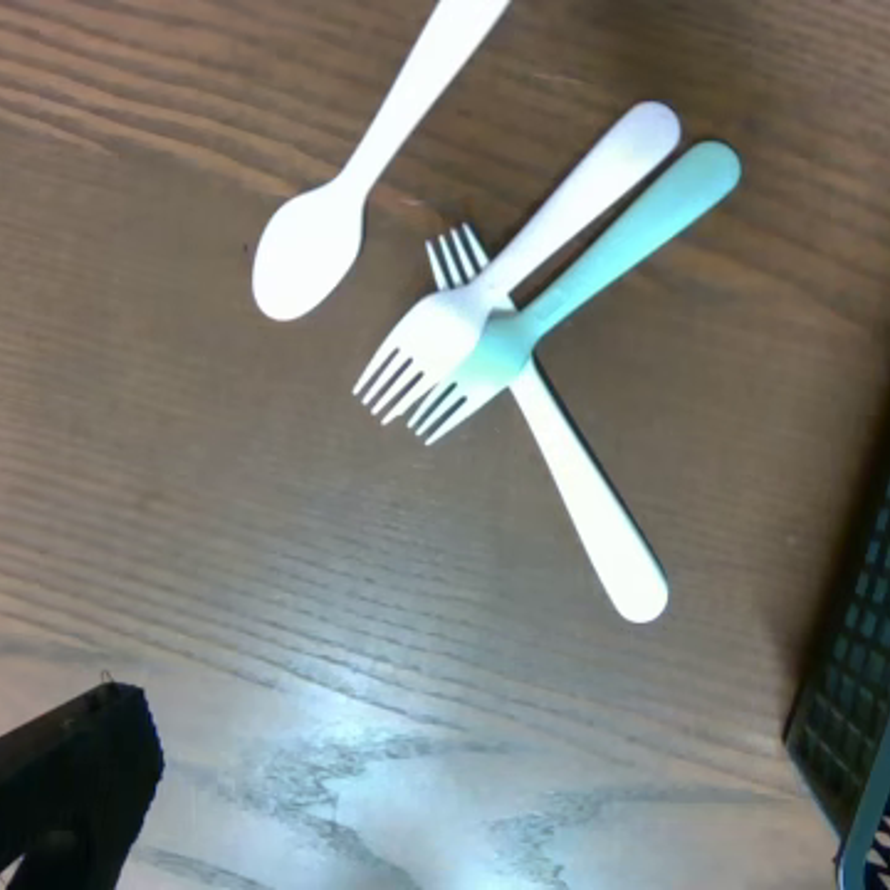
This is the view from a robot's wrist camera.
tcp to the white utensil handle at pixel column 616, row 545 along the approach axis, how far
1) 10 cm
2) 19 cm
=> 2)
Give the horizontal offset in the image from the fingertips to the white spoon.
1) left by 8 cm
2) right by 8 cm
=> 1)
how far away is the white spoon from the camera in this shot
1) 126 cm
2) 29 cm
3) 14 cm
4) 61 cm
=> 2)
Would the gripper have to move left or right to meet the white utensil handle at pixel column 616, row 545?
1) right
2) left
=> 1)
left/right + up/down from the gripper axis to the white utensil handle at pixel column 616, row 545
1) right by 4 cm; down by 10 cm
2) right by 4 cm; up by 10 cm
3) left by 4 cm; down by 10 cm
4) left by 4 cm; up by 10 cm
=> 1)
